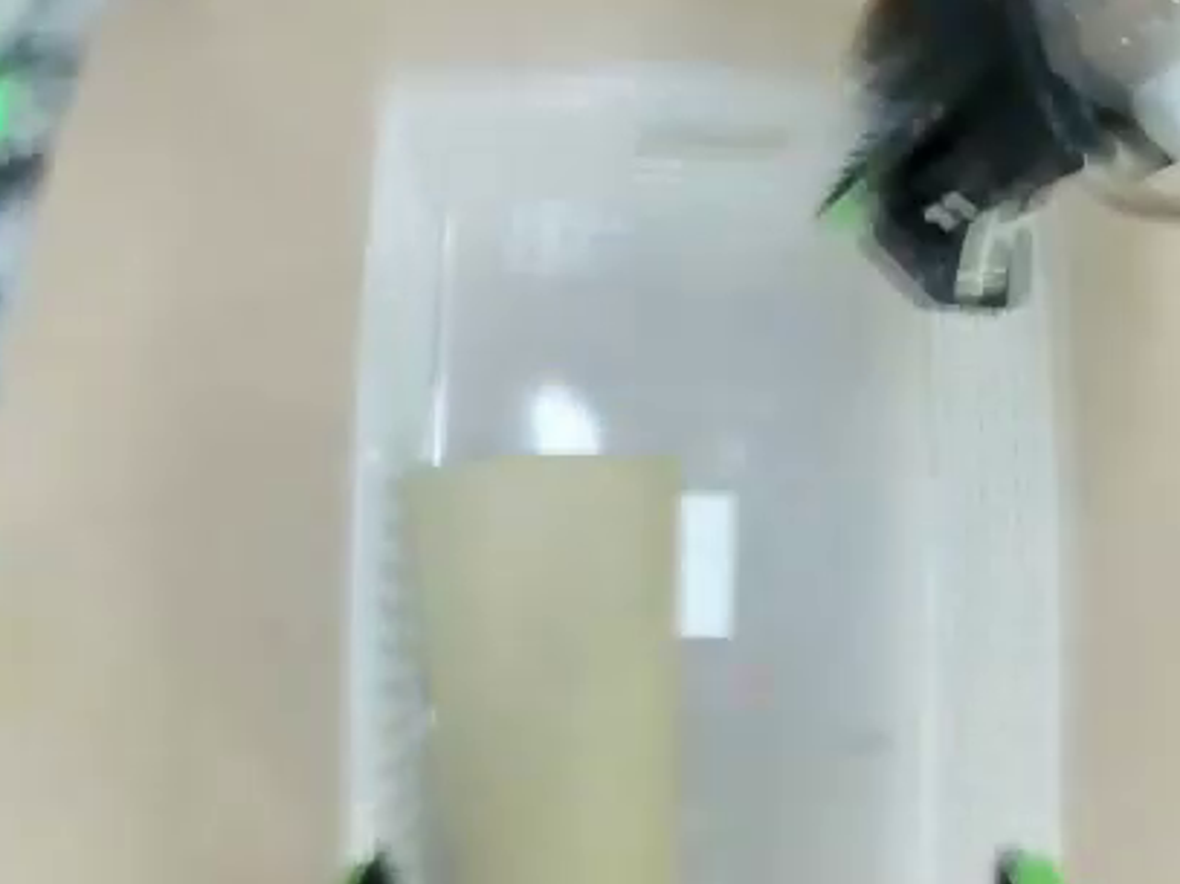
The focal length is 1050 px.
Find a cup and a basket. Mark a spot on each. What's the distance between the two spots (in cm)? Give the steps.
Cup: at (546, 699), depth ≈ 27.7 cm
Basket: at (1001, 584), depth ≈ 39.4 cm
Gap in the image plane ≈ 16.1 cm
Depth gap = 39.4 - 27.7 = 11.7 cm
Straight-line distance = √(gap in the image plane² + depth gap²) = √(16.1² + 11.7²) = 19.9 cm
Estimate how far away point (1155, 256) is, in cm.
41.9
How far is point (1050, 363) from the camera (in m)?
0.41
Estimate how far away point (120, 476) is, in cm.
35.5
